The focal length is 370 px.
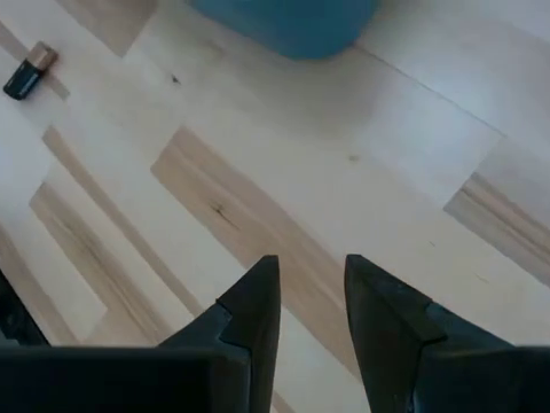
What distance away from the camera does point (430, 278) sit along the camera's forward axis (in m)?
0.17

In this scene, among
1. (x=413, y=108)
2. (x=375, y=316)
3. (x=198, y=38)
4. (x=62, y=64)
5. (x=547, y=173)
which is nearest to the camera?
(x=375, y=316)

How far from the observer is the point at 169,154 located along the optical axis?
0.24 meters

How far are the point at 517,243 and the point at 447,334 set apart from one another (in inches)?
5.07

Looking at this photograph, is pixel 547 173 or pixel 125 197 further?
pixel 125 197

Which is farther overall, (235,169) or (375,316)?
(235,169)

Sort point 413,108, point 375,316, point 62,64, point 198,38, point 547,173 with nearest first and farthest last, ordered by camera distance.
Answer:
1. point 375,316
2. point 547,173
3. point 413,108
4. point 198,38
5. point 62,64

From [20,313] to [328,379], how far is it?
22.8cm

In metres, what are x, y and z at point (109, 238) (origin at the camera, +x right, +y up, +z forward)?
(-0.110, -0.021, 0.248)

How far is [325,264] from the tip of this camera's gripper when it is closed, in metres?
0.09

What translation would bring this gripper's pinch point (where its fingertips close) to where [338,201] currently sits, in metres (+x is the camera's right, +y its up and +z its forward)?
(0.023, 0.022, 0.086)

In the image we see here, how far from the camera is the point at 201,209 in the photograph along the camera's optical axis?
225mm

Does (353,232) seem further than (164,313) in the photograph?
No

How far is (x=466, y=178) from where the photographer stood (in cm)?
17.4

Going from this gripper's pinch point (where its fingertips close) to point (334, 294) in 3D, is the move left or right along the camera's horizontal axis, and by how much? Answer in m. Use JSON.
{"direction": "right", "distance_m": 0.020}

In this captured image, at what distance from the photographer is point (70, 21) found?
0.28 metres

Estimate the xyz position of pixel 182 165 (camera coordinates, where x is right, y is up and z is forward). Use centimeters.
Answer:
(-5.7, 2.5, 23.3)

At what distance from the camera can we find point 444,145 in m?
0.18

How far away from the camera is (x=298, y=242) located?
0.657 ft

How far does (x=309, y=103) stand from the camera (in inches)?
8.12

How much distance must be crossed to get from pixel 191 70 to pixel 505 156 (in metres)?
0.18

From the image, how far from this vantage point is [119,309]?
23.9cm

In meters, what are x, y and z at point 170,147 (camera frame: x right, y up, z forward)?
(-0.067, 0.037, 0.238)

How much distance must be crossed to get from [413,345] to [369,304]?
0.02 meters

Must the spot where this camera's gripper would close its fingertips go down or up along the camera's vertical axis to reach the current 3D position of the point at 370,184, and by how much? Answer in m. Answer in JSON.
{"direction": "up", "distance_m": 0.031}

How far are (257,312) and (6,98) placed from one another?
0.34 meters

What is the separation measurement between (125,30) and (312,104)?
155mm
